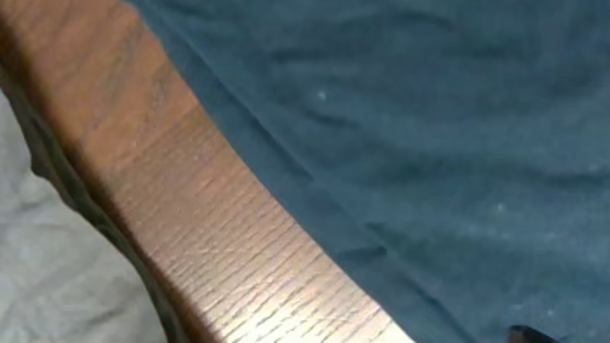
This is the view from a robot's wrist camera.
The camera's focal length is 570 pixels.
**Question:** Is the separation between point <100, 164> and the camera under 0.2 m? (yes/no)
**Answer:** No.

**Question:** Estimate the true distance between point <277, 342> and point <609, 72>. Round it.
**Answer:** I'd say 0.18 m.

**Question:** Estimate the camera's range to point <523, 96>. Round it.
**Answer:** 0.24 m from the camera.

